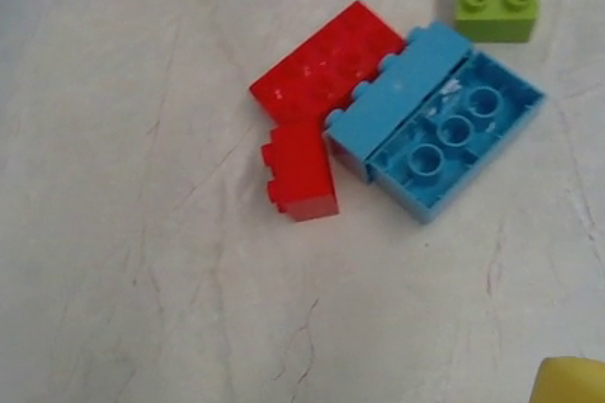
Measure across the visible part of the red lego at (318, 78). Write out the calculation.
True span ≈ 6.3 cm
Edge pixels: (272, 117), (385, 24)
Apparent span = √((385 - 272)² + (117 - 24)²) = 146 px
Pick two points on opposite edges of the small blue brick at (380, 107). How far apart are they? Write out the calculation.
True span ≈ 6.6 cm
Edge pixels: (341, 158), (444, 26)
Apparent span = √((444 - 341)² + (158 - 26)²) = 167 px
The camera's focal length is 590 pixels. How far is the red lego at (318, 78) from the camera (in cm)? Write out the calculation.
Distance = focal length · true span / apparent span = 590 · 6.3 / 146 = 25.5 cm
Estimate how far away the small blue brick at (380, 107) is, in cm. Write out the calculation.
Distance = focal length · true span / apparent span = 590 · 6.6 / 167 = 23.3 cm
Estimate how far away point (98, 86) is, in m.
0.308
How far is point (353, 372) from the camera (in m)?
0.229
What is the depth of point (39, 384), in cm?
26.3
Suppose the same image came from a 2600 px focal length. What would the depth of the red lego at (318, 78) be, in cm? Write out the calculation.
Distance = focal length · true span / apparent span = 2600 · 6.3 / 146 = 112.2 cm
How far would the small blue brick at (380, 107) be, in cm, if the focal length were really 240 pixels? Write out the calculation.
Distance = focal length · true span / apparent span = 240 · 6.6 / 167 = 9.5 cm
